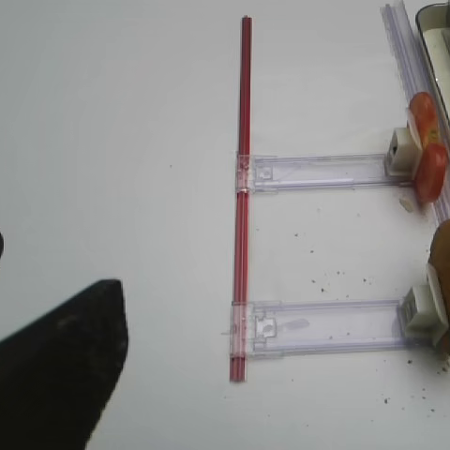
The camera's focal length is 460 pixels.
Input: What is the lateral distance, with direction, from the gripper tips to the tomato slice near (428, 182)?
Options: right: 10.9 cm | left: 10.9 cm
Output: right: 10.9 cm
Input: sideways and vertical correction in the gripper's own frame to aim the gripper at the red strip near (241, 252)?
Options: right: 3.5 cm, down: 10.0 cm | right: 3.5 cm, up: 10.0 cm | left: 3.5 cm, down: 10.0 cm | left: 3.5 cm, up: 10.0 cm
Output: left: 3.5 cm, down: 10.0 cm
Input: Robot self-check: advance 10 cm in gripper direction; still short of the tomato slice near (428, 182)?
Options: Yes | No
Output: Yes
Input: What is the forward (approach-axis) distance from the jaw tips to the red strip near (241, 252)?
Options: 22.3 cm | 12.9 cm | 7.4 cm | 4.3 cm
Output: 22.3 cm
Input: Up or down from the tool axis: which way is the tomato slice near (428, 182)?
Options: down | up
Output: down
